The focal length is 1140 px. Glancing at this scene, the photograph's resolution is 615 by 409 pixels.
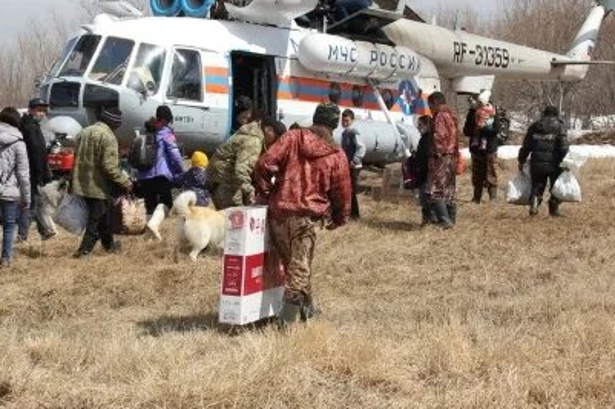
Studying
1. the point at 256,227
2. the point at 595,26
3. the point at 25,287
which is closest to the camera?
the point at 256,227

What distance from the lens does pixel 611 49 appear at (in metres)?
37.5

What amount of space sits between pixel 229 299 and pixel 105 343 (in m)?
0.97

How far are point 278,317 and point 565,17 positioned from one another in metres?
33.1

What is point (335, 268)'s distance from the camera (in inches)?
409

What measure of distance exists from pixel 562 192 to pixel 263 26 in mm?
4486

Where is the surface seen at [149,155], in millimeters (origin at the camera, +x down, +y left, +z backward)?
(-494, 1589, -11370)

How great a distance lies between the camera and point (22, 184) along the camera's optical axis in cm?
1016

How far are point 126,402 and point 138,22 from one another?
30.0ft

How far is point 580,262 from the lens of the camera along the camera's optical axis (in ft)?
34.5

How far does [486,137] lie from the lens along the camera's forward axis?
14.5 m

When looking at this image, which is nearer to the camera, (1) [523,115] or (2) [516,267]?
(2) [516,267]

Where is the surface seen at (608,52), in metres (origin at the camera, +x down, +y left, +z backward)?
(-4.98, -9.85, -37.35)

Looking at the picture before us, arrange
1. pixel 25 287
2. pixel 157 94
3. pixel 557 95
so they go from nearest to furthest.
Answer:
pixel 25 287 < pixel 157 94 < pixel 557 95

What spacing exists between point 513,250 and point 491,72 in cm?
728

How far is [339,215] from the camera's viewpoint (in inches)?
291

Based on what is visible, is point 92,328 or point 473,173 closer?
point 92,328

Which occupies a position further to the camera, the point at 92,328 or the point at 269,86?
the point at 269,86

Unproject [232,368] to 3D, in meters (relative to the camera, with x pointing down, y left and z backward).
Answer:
(0.83, 0.38, -5.78)

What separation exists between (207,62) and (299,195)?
6985mm

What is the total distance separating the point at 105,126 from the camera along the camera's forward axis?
10.8m

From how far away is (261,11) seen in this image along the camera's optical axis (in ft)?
48.1

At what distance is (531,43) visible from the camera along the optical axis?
38.9 metres
